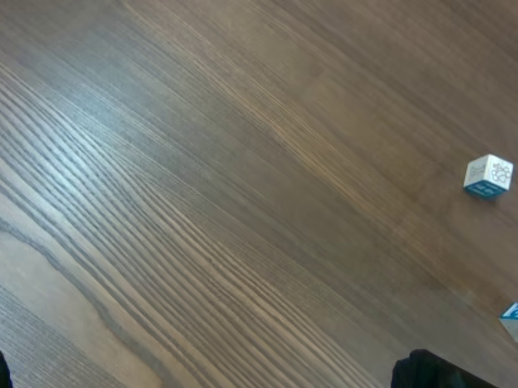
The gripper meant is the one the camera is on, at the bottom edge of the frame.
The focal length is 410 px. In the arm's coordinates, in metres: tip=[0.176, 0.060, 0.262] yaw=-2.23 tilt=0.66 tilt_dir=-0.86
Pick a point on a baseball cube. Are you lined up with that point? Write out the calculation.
Baseball cube: at (489, 171)
Going straight down, the gripper lands at: (159, 321)
Offset right in the picture ≈ 0.330 m
Offset up in the picture ≈ 0.152 m
Picture right, in the arm's axes = (cos(yaw), sin(yaw)) = (cos(-2.23), sin(-2.23)) = (-0.612, -0.790)
Picture up, in the arm's axes = (-sin(yaw), cos(yaw)) = (0.790, -0.612)
Move = offset right · picture right + offset up · picture up = 0.330 · (-0.612, -0.790) + 0.152 · (0.790, -0.612) = (-0.082, -0.354) m
Target = tip + move = (0.176, 0.060) + (-0.082, -0.354) = (0.094, -0.294) m
Distance to move = √((-0.082)² + (-0.354)²) = 0.363 m
Lined up (within 0.02 m)? 0.363 ≥ 0.02, so no
